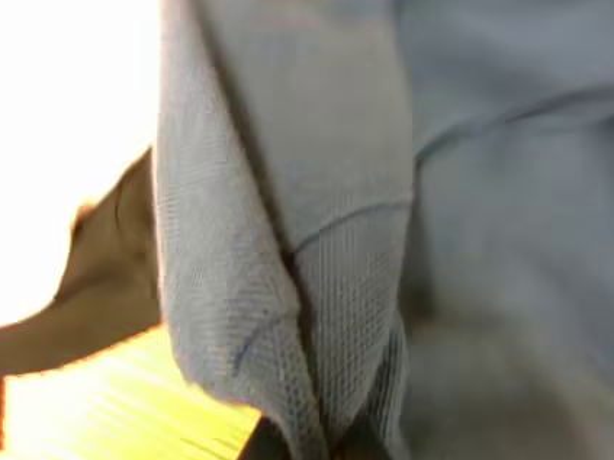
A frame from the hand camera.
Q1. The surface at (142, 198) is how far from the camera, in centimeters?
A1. Approx. 23.8 centimeters.

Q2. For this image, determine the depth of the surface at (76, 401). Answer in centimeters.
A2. Approx. 27.2 centimeters.

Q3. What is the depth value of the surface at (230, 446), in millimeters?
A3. Approx. 284 millimeters.

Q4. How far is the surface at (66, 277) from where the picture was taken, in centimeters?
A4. Approx. 24.3 centimeters.

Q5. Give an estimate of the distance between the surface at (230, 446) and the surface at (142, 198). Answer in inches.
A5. Approx. 6.2 inches.

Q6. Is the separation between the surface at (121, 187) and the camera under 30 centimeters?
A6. Yes.

